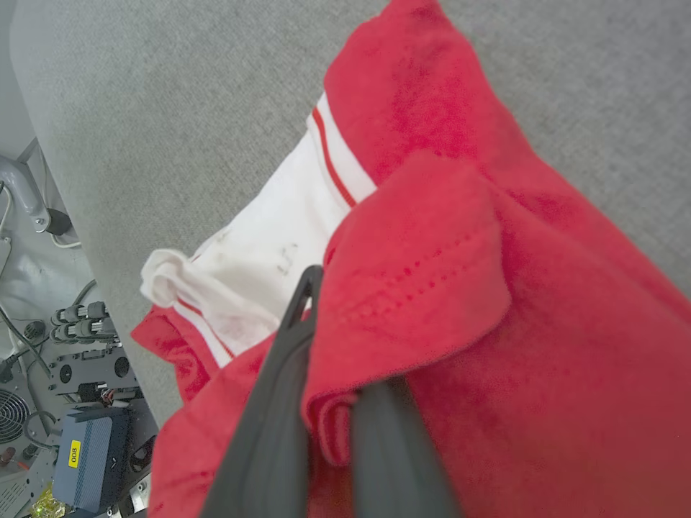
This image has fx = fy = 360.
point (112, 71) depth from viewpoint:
21.5 cm.
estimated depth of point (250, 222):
14.2 cm.
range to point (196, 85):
18.3 cm.
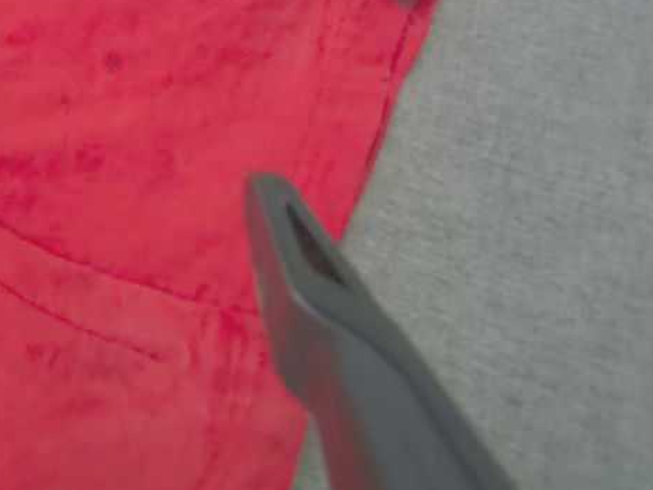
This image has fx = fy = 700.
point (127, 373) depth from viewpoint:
15.5 cm.
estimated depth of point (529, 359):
18.4 cm.
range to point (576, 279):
19.6 cm.
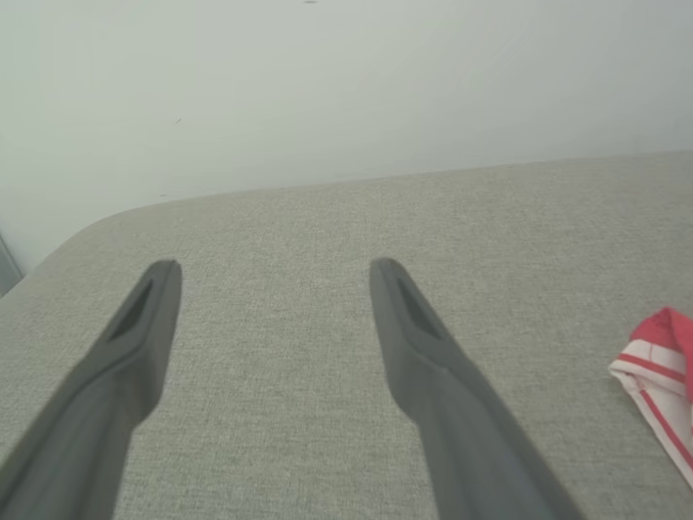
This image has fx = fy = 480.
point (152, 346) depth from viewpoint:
8.4 cm.
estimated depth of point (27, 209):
75.9 cm.
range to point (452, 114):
61.1 cm.
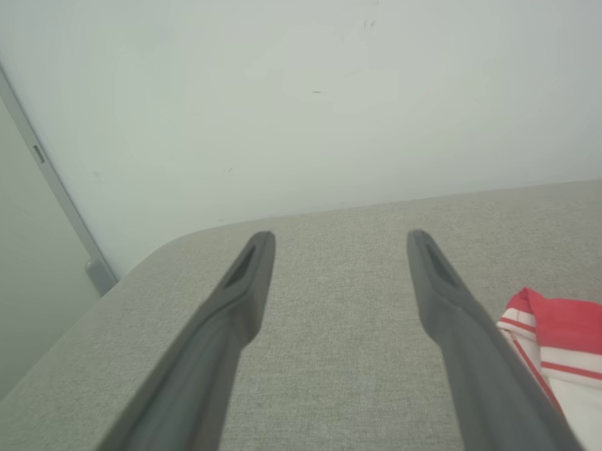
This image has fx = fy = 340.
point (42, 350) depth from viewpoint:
76.0 cm.
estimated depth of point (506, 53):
49.5 cm.
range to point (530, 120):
53.4 cm.
